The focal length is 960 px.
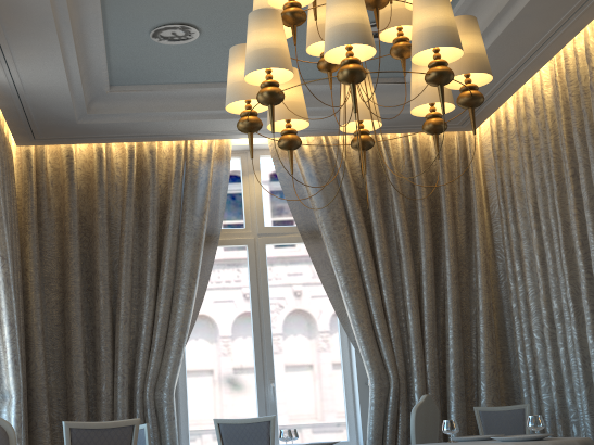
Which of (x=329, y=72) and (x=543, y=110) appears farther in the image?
(x=543, y=110)

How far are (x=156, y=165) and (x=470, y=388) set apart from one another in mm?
4029

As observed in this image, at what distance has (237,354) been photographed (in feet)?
54.6

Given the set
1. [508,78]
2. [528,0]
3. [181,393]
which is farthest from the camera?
[181,393]

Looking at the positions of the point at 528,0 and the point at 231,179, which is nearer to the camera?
the point at 528,0

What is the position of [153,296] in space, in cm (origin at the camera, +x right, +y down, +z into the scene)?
(-146, 76, 975)

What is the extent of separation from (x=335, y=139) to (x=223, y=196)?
1.38 m

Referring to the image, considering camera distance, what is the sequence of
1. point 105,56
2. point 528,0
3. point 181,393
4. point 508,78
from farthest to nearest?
point 181,393
point 508,78
point 105,56
point 528,0

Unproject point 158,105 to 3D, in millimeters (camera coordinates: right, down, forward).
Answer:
(-1373, -1155, 9425)

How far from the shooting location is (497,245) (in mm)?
10557

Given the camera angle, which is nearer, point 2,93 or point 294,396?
point 2,93

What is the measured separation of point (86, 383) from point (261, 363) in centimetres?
188

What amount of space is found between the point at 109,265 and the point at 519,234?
163 inches

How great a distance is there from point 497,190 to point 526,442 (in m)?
4.19

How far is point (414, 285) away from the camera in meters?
10.2

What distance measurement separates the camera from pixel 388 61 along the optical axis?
9.16 meters

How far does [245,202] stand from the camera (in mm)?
10639

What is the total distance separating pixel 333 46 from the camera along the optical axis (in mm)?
4681

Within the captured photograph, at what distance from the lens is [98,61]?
331 inches

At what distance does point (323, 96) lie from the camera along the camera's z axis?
31.8 feet

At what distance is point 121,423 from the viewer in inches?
221

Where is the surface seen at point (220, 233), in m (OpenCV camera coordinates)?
(-0.83, 0.12, 10.50)

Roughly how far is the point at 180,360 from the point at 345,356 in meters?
1.87
